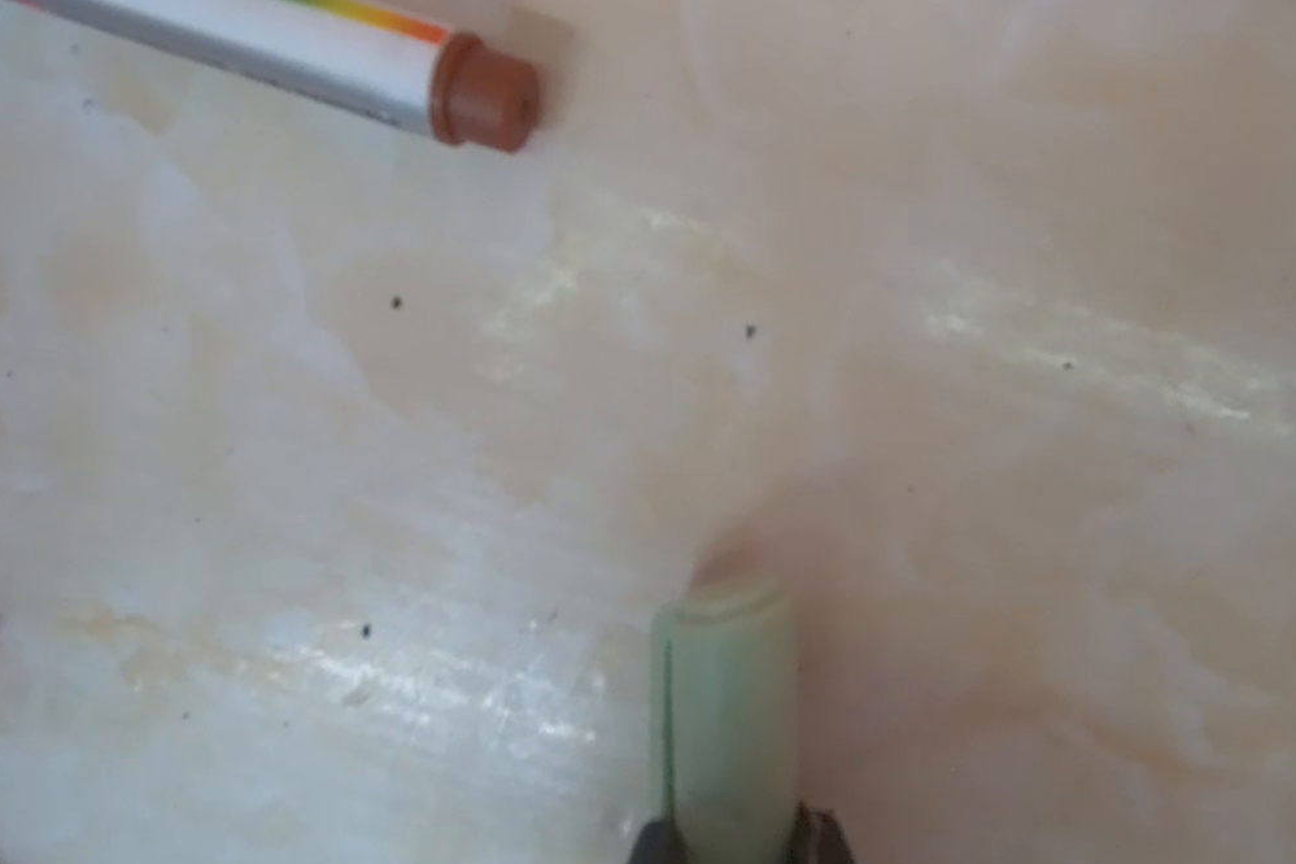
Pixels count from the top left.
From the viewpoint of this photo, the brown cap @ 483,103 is 8.5 cm away.
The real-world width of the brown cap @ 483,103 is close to 1.0 cm.
